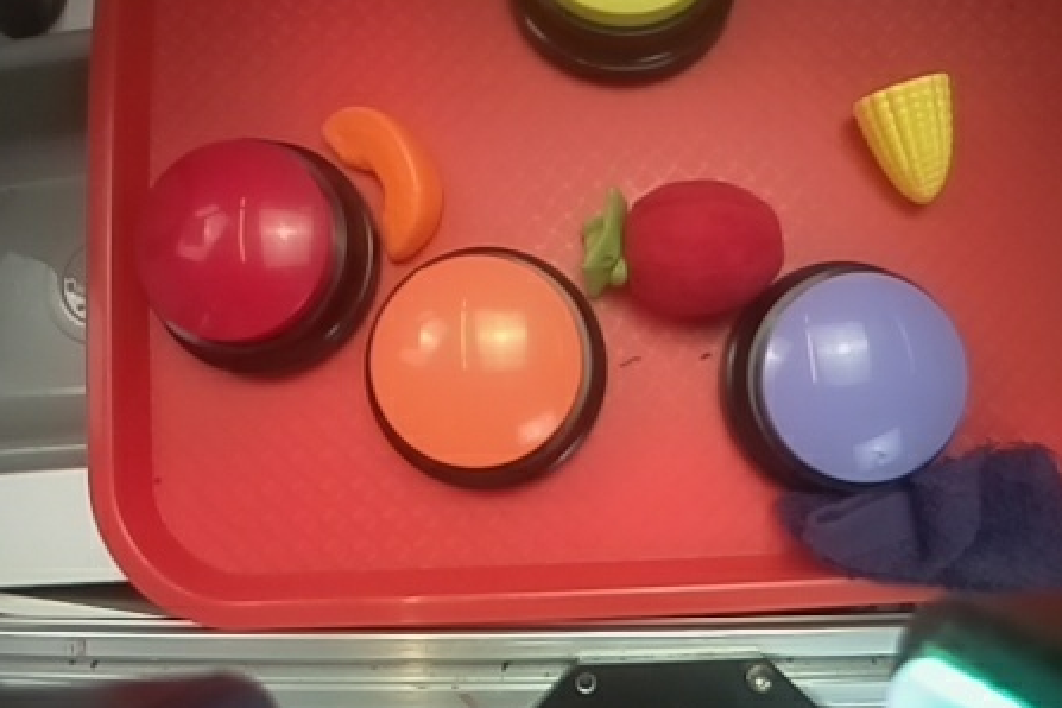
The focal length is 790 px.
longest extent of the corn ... 42 millimeters.
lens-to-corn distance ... 277 millimeters.
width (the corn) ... 30 millimeters.
